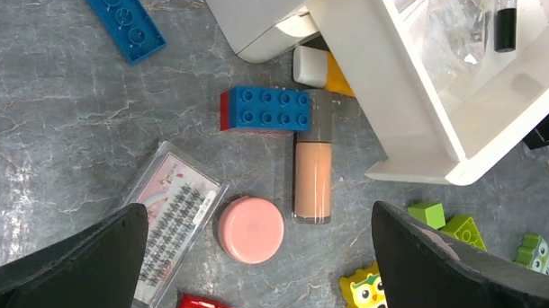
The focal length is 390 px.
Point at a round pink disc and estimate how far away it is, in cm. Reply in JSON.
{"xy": [249, 231], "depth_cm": 31.8}
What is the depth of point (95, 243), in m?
0.10
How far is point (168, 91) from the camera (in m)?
0.31
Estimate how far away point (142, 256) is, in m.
0.14
